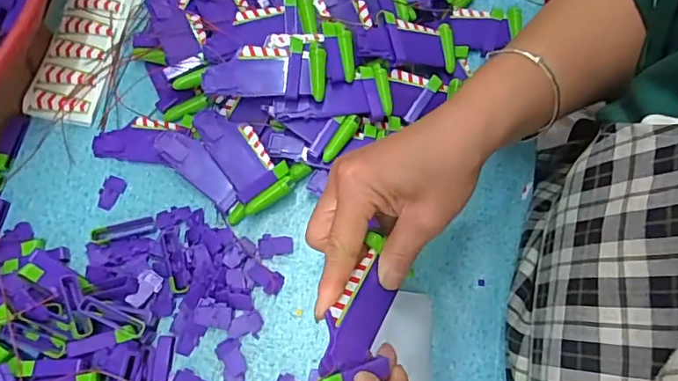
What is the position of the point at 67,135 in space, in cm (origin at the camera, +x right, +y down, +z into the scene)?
(-22.3, -4.5, 42.6)

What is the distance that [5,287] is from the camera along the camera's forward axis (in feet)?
1.206

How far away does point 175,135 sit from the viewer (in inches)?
16.07

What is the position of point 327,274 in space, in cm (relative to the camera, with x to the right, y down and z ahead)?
(-0.6, 4.7, 28.9)

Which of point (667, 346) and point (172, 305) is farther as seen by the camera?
point (172, 305)

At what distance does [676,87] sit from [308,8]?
0.846 ft

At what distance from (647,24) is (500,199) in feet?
0.514

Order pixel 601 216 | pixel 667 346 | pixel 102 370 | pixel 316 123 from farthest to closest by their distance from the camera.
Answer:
1. pixel 316 123
2. pixel 102 370
3. pixel 601 216
4. pixel 667 346

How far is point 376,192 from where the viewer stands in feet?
0.922

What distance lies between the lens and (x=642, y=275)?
9.74 inches

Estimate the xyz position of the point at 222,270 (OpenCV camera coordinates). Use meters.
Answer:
(-0.086, 0.059, 0.384)

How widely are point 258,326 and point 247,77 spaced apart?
183mm

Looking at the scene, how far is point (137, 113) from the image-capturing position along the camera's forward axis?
429mm

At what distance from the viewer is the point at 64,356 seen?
0.351 meters

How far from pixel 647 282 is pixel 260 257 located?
0.257 m

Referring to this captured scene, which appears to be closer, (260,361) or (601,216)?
(601,216)

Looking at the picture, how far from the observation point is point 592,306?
263 mm

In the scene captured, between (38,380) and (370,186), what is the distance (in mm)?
264

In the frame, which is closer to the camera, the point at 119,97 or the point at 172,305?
the point at 172,305

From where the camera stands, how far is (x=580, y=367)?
0.863ft

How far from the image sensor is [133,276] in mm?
379

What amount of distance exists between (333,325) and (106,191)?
22.8 centimetres

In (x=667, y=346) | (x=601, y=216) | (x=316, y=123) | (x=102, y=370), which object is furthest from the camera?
(x=316, y=123)
